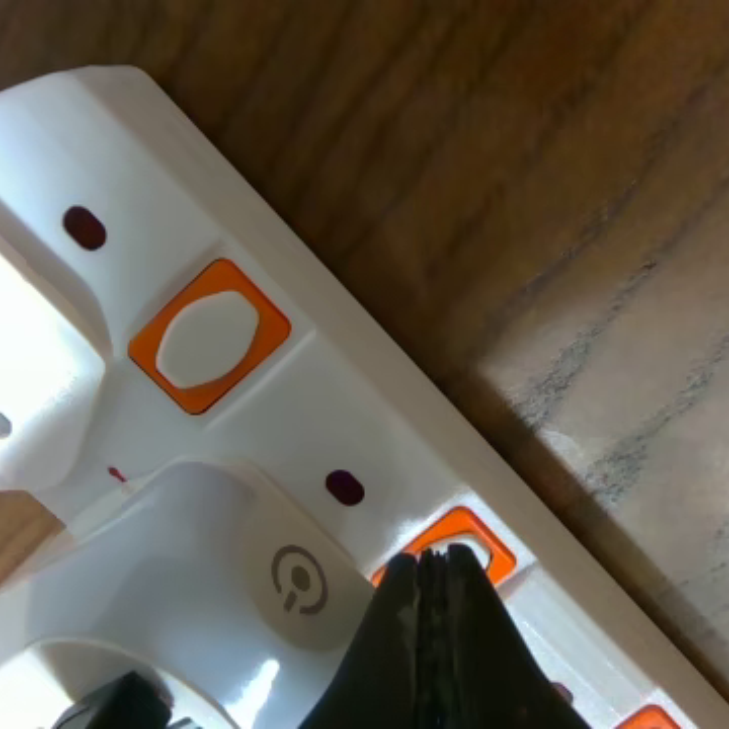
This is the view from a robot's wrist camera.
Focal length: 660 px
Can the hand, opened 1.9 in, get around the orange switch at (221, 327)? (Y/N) Y
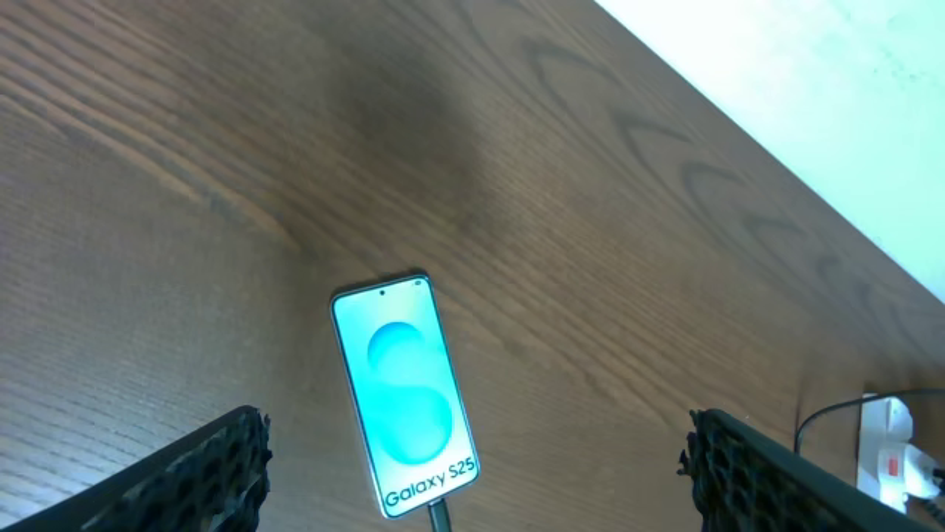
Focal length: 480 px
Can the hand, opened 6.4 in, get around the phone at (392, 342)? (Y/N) Y
